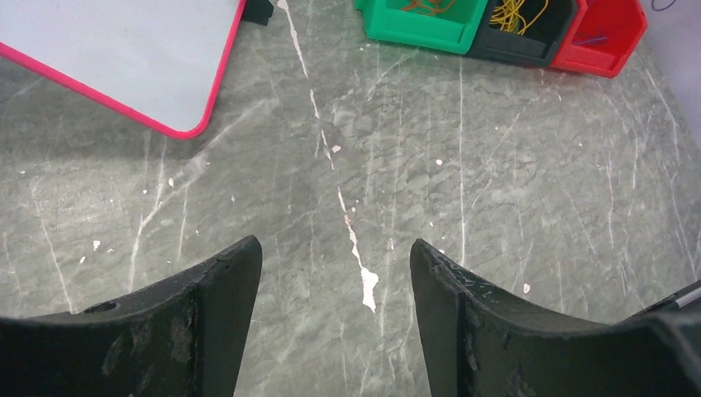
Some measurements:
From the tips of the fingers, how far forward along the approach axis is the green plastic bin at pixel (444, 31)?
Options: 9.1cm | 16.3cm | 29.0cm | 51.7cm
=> 29.0cm
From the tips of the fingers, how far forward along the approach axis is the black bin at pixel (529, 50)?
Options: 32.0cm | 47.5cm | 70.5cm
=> 32.0cm
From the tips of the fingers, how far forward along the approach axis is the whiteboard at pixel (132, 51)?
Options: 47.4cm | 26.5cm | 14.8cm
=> 14.8cm
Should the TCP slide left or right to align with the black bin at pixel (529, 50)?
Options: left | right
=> right
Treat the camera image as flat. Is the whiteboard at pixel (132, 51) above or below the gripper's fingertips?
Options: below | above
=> above
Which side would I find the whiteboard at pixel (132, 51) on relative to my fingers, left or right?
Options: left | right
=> left
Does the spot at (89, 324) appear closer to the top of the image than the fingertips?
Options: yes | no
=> no
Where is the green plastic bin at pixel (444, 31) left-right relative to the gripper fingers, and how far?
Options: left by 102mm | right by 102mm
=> right by 102mm
